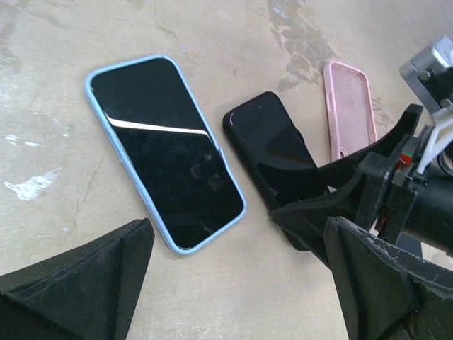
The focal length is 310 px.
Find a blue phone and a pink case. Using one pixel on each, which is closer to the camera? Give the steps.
Blue phone: pixel (146, 108), depth ≈ 22.9 cm
Pink case: pixel (352, 127), depth ≈ 37.5 cm
Depths: 22.9 < 37.5
Closer to the camera: blue phone
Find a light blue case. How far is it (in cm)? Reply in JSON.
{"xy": [110, 134], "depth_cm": 21.2}
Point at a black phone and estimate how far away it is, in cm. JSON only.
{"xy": [262, 134], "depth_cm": 29.1}
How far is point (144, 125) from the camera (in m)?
0.227
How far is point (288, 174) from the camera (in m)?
0.301
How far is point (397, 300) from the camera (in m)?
0.078
